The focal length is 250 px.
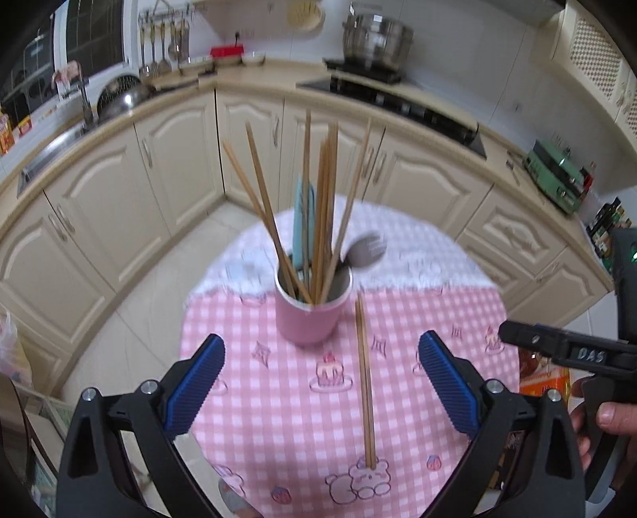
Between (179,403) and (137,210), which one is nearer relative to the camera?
(179,403)

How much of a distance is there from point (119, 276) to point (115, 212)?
1.082ft

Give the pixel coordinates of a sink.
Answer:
(44, 155)

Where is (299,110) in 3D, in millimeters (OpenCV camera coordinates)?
(-82, -587, 789)

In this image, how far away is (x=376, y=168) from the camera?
2.701 ft

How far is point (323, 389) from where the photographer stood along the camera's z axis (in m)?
0.280

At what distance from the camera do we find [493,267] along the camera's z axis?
83.1 cm

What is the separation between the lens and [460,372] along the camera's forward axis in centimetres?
7.6

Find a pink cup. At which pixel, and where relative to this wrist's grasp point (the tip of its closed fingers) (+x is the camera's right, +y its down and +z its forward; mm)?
(313, 315), offset (-7, 12, 102)

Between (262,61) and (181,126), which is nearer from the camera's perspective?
(181,126)

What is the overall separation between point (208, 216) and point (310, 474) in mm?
1426

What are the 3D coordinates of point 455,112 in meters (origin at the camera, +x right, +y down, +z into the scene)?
(0.508, -0.585, 0.688)

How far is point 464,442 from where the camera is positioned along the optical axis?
0.241 metres

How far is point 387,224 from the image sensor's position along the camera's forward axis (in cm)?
46.5

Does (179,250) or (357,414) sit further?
(179,250)

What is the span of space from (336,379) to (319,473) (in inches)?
4.99

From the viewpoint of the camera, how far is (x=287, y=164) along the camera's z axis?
100.7 centimetres

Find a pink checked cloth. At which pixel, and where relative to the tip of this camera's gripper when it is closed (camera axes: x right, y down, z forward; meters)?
(279, 418), offset (-0.050, 0.147, 0.119)

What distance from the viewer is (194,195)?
1152mm

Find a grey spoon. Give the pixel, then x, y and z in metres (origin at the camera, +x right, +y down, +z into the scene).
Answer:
(366, 249), at (0.045, -0.017, 0.237)

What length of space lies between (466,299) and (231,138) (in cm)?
117.7
